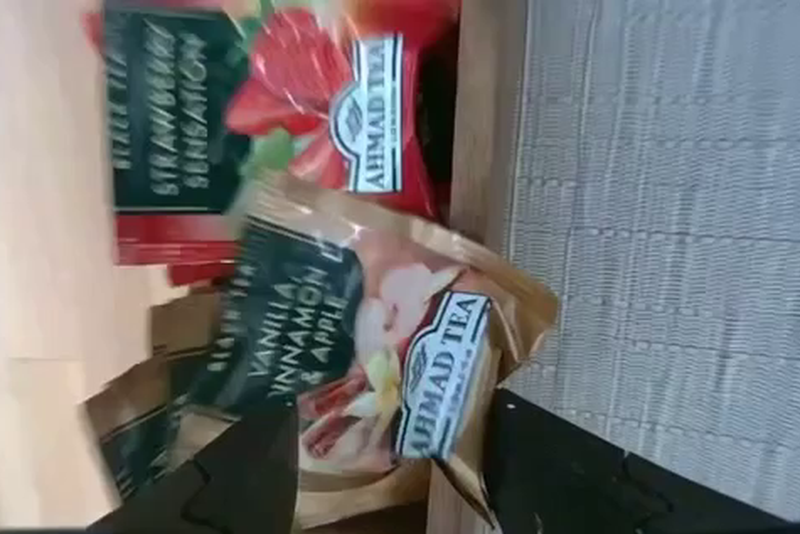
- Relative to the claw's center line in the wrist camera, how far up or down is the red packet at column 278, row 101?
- 5.7 cm up
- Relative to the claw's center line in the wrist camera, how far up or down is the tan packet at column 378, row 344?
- 1.0 cm up
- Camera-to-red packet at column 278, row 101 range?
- approximately 11.9 cm
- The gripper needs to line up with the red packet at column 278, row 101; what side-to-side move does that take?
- 2.2 cm to the left
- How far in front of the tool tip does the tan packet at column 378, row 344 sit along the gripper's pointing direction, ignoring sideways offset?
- approximately 0.6 cm
